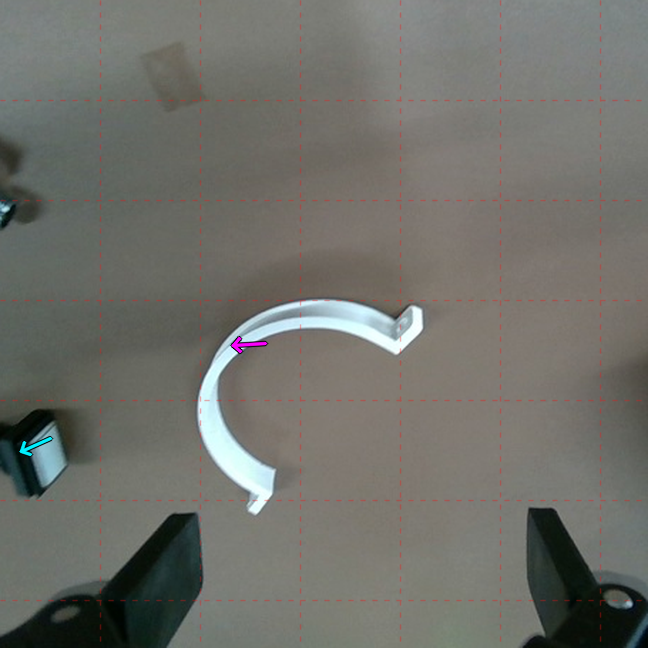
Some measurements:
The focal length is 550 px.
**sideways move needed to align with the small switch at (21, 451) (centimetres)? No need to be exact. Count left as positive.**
23

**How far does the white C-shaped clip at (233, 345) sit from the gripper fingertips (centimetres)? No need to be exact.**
21

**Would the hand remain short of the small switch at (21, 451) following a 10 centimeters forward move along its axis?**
yep

